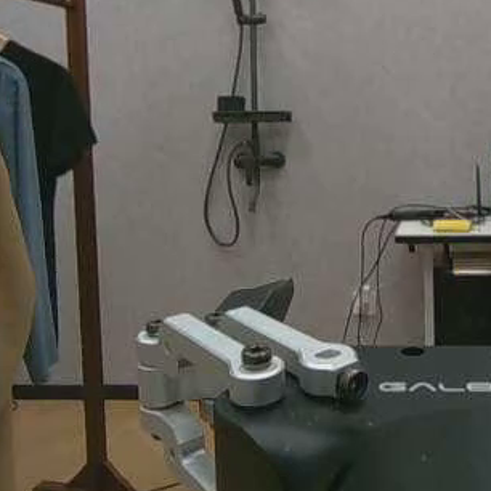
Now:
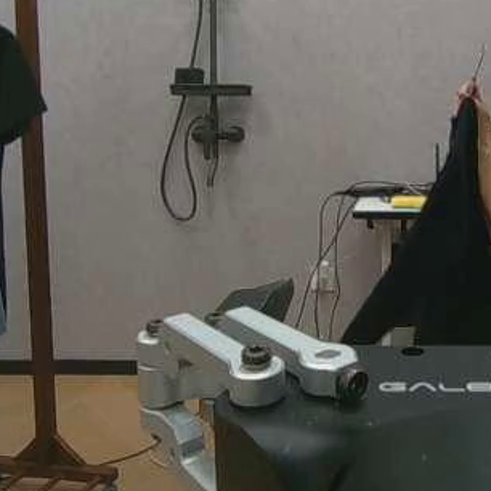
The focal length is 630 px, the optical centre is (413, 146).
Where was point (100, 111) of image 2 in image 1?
[145, 140]
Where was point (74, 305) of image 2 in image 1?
[122, 331]
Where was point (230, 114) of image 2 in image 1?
[270, 140]
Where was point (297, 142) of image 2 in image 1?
[337, 166]
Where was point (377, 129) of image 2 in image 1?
[417, 152]
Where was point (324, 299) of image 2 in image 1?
[367, 323]
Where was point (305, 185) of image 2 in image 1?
[346, 209]
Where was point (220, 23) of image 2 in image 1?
[260, 51]
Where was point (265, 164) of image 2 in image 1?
[306, 189]
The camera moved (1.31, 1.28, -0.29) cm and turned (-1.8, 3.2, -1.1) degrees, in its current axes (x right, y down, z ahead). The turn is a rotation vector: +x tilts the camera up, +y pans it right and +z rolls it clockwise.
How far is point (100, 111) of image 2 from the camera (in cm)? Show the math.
Same point in image 1: (145, 140)
Lens distortion: small
Without the rotation = (145, 140) rotated by (1.8, -3.2, 1.1) degrees = (102, 114)
Parallax in y = 114 − 111 = 3 px, too small to triangulate
Estimated depth ≈ 236.5 cm
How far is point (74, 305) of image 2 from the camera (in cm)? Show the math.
Same point in image 1: (122, 331)
Lens distortion: small
Without the rotation = (122, 331) rotated by (1.8, -3.2, 1.1) degrees = (77, 309)
Parallax in y = 309 − 305 = 4 px, too small to triangulate
Estimated depth ≈ 241.1 cm
